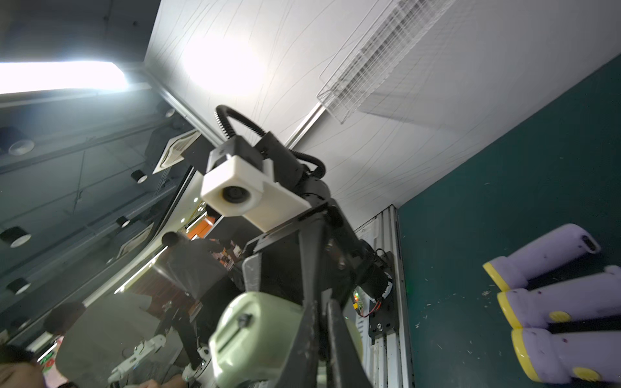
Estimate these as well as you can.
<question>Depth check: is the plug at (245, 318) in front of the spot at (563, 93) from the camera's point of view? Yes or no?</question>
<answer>yes</answer>
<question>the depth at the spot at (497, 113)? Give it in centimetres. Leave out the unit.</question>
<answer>55.5</answer>
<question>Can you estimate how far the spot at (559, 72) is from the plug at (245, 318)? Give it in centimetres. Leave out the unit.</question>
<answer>76.9</answer>
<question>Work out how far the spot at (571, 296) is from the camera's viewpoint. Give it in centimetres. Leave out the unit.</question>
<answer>24.5</answer>
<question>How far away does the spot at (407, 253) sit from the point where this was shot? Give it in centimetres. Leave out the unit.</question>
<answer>52.3</answer>
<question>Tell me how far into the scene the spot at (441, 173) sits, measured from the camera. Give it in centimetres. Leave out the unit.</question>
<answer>64.8</answer>
